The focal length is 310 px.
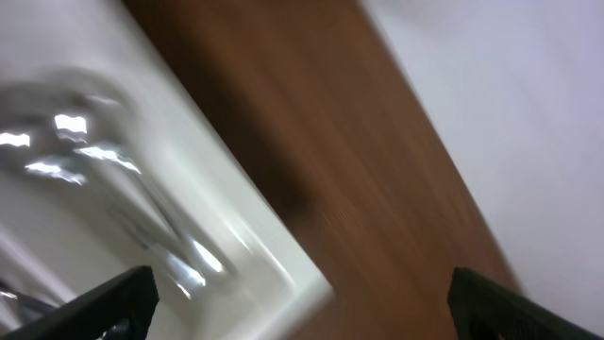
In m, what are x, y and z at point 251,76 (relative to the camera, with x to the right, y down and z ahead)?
(-0.037, -0.071, 0.237)

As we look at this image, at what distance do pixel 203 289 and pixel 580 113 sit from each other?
12.38 inches

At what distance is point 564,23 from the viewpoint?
207 millimetres

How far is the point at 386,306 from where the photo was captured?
29.3 centimetres

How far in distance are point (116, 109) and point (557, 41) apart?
310 mm

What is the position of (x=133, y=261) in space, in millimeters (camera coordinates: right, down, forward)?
(-118, 66, 216)

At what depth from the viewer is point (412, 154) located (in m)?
0.292

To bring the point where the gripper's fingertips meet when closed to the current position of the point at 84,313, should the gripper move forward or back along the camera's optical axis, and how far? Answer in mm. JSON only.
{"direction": "back", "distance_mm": 29}

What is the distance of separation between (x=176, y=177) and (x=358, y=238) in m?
0.164

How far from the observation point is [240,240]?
9.48 inches

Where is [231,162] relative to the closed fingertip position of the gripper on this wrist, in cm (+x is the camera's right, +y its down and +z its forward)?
(-4.1, -3.8, 9.2)

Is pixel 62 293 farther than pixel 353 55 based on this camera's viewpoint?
No

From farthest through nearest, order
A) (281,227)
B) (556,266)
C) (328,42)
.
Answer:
1. (556,266)
2. (328,42)
3. (281,227)

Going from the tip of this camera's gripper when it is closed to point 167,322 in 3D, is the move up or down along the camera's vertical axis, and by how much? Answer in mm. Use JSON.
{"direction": "down", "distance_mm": 75}

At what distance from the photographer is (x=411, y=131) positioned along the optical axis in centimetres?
29.1

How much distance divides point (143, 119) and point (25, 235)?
0.340 feet

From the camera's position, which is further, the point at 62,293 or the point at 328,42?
the point at 328,42

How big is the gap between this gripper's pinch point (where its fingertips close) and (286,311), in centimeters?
12.7

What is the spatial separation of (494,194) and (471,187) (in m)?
0.025

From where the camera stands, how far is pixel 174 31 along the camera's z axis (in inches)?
8.57

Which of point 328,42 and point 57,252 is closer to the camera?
point 57,252

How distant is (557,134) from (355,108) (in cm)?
16.3

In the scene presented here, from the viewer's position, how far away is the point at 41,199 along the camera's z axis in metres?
0.195

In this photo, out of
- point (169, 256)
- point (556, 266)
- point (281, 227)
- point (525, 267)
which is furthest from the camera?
point (525, 267)

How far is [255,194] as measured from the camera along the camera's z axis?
19.2cm

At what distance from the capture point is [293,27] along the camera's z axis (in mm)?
248

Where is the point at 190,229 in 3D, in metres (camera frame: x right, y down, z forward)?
(-0.081, 0.045, 0.228)
